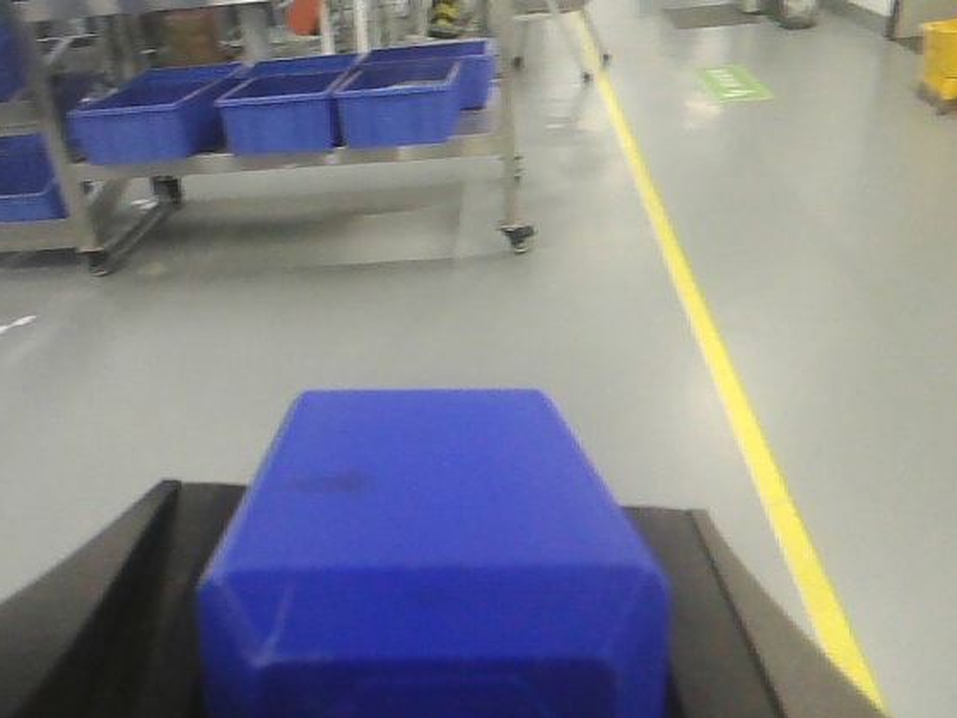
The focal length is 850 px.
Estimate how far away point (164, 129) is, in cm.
257.6
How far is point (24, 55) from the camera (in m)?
2.57
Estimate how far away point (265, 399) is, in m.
2.13
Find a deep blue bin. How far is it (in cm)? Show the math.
Pixel: (434, 599)
Opposite edges: (199, 606), (665, 606)
Apparent span = 665 - 199 = 466 px
Actual span ≈ 4.2 cm
Depth = focal length * actual span / apparent span = 850 * 4.2 / 466 = 7.7 cm
